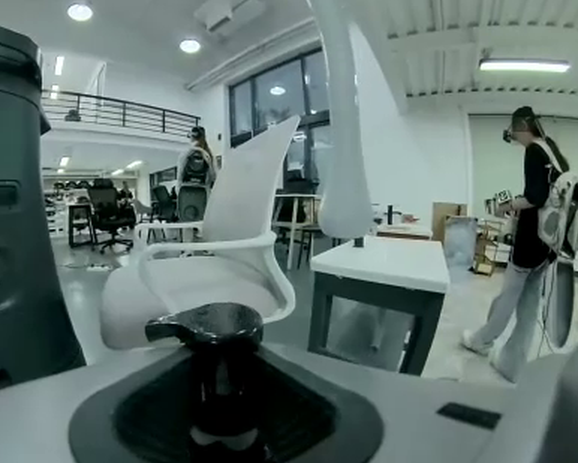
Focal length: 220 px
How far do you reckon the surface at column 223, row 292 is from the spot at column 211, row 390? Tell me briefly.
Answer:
That's roughly 0.45 metres.
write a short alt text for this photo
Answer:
a wide view of a bright workshop-style office with people wearing headsets and backpacks among the furniture.
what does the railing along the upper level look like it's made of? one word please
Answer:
metal
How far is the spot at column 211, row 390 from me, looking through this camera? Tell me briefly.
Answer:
Looks like 0.09 metres.
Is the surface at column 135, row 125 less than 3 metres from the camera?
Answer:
Nope.
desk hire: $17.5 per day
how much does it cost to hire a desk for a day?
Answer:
$17.5 per day
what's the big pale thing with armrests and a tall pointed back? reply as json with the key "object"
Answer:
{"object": "chair"}
